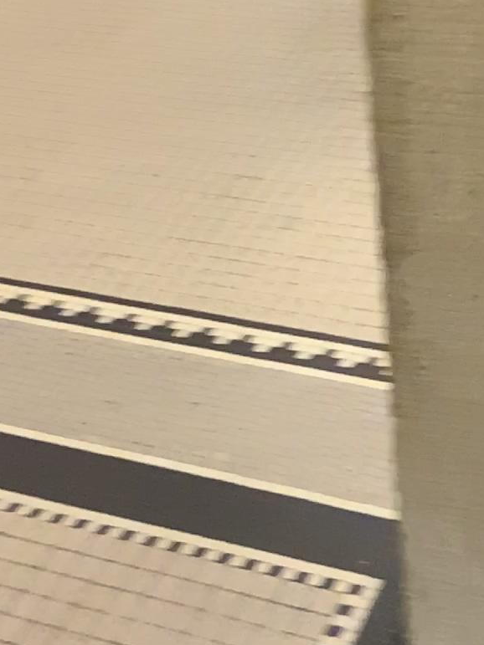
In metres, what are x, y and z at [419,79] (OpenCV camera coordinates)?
(0.11, -0.14, 0.79)

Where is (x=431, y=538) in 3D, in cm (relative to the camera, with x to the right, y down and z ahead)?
(14, 16, 102)

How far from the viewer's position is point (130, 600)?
189cm

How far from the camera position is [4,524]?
6.71 ft

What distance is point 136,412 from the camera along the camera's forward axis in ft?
7.36

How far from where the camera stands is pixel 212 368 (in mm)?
2319

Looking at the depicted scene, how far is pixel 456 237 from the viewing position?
851 mm

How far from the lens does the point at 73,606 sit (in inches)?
74.5

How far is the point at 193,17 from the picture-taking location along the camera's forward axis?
142 inches

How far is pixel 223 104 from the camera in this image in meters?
3.15

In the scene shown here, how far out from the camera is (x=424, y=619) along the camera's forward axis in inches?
42.4
